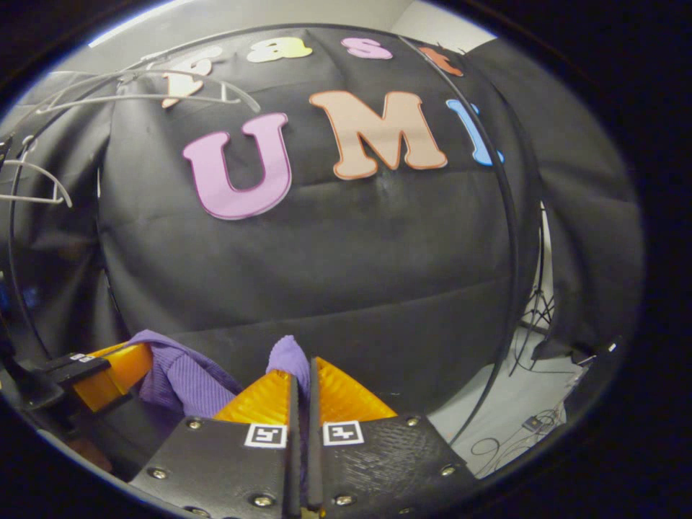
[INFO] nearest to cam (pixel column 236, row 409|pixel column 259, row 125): pixel column 236, row 409
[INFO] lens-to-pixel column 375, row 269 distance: 55.9 cm
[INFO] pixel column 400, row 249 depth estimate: 56.6 cm
